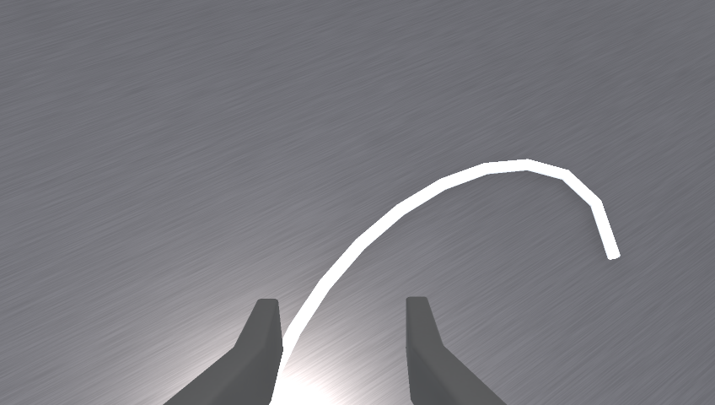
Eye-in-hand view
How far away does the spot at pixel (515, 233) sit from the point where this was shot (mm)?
213 mm

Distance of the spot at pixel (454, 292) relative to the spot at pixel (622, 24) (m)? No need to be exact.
0.18 m

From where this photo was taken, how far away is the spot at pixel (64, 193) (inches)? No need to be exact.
8 in

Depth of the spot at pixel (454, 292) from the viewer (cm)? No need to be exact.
20 cm

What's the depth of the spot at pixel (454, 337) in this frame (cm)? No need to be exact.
19 cm

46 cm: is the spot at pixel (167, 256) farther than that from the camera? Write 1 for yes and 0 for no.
0

